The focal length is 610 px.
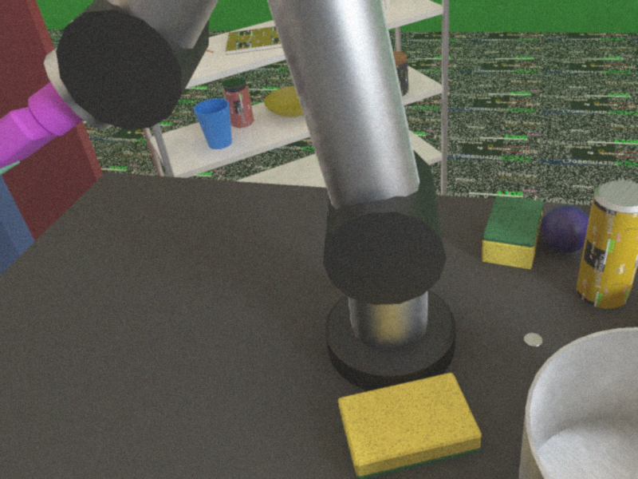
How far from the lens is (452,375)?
0.58 meters

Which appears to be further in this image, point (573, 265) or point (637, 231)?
point (573, 265)

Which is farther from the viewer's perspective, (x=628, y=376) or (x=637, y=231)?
(x=637, y=231)

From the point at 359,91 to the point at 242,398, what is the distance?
33.9 centimetres

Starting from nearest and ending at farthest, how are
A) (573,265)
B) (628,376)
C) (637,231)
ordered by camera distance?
1. (628,376)
2. (637,231)
3. (573,265)

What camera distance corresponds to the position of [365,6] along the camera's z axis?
0.41 m

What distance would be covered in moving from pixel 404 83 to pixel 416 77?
0.437 ft

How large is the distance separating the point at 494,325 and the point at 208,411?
1.022 ft

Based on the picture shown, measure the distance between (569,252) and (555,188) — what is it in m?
1.49

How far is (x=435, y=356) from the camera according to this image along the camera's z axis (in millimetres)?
590

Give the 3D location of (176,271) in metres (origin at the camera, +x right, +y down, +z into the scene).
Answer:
(-0.184, 0.041, 0.794)

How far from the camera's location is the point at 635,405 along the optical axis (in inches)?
20.99

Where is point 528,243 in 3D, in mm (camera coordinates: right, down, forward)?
(238, 5, 697)

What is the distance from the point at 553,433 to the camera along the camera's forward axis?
1.770ft

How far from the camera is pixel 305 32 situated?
41.5 cm

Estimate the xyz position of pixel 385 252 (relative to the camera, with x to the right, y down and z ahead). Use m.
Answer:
(0.055, 0.011, 0.504)

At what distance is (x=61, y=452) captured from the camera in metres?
0.59

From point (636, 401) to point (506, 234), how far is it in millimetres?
241

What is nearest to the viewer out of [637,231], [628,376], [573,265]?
[628,376]

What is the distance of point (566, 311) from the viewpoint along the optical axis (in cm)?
66.1

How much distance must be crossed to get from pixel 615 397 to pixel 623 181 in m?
0.21

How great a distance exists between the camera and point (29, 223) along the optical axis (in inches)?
71.31
